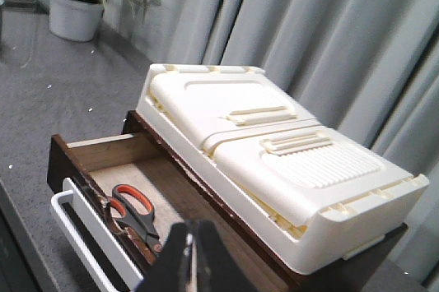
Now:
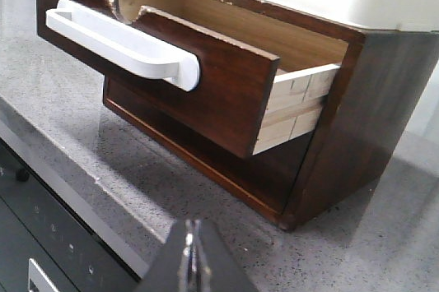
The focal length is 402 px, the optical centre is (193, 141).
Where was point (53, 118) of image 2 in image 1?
[53, 237]
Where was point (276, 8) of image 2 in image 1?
[240, 228]
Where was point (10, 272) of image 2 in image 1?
out of view
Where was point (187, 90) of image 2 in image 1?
out of view
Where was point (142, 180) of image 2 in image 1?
out of view
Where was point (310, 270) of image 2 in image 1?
out of view
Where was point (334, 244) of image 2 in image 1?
out of view
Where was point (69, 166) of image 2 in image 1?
out of view
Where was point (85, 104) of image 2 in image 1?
hidden
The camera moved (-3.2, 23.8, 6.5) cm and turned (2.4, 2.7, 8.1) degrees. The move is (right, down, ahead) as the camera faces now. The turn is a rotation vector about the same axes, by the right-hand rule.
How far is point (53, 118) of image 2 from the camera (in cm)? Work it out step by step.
Match in image 1: (53, 237)
Lens distortion: small
Without the rotation = (53, 237) rotated by (-2.4, -2.7, -8.1) degrees = (46, 278)
Shift in y = 278 - 118 = 160 px
Pixels from centre = 278 - 141 = 137 px
Depth = (focal length × move down - pixels from centre × move ahead) / shift = (402 × 23.8 - 137 × 6.5) / 160 = (9567.6 - 890.5) / 160 = 8677.1 / 160 = 54.2 cm
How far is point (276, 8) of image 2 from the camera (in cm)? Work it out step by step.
Match in image 1: (240, 228)
Lens distortion: small
Without the rotation = (240, 228) rotated by (-2.4, -2.7, -8.1) degrees = (234, 239)
Shift in y = 239 - 8 = 231 px
Pixels from centre = 239 - 141 = 98 px
Depth = (focal length × move down - pixels from centre × move ahead) / shift = (402 × 23.8 - 98 × 6.5) / 231 = (9567.6 - 637) / 231 = 8930.6 / 231 = 38.7 cm
